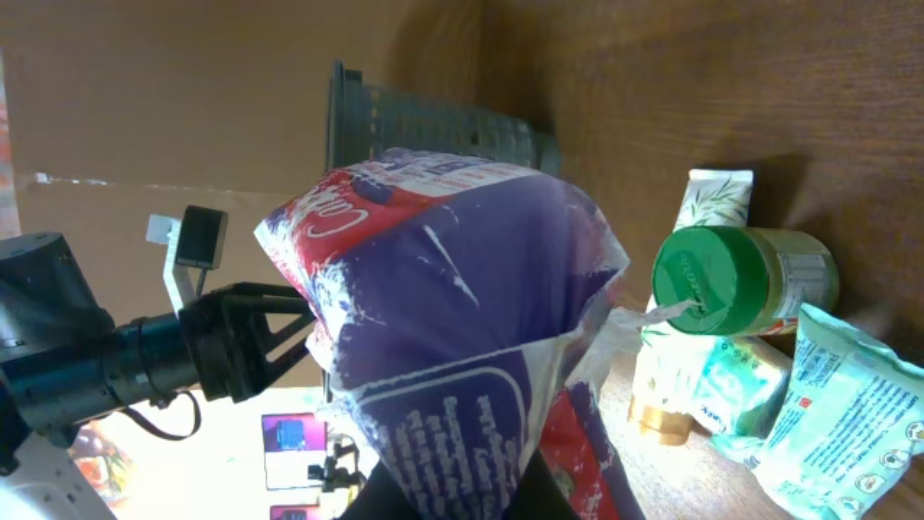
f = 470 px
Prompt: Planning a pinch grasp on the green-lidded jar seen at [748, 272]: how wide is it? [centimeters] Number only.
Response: 6.0

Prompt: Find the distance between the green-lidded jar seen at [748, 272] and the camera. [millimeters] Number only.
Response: 249

